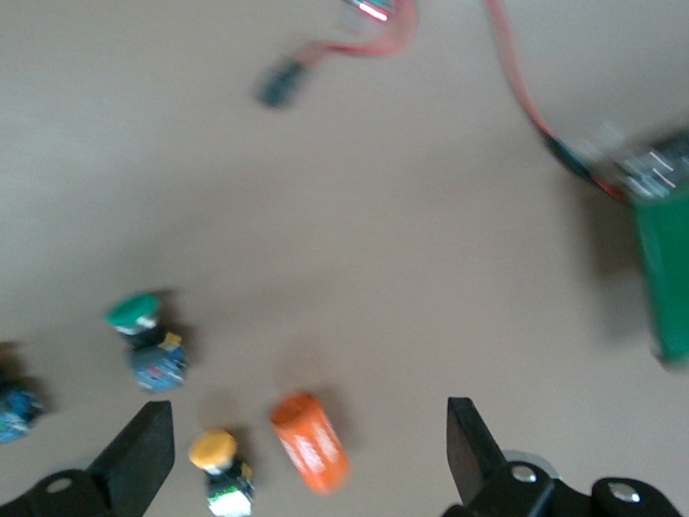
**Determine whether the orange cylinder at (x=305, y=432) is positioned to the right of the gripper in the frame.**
nope

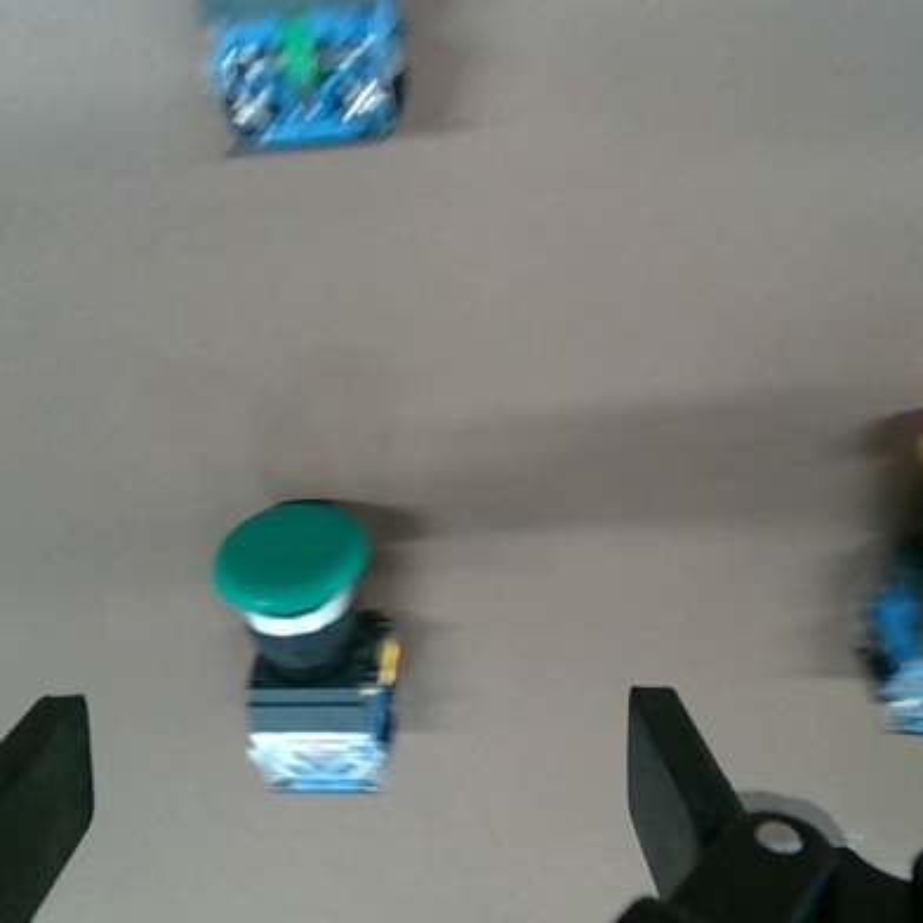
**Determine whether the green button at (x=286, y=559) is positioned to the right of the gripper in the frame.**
nope

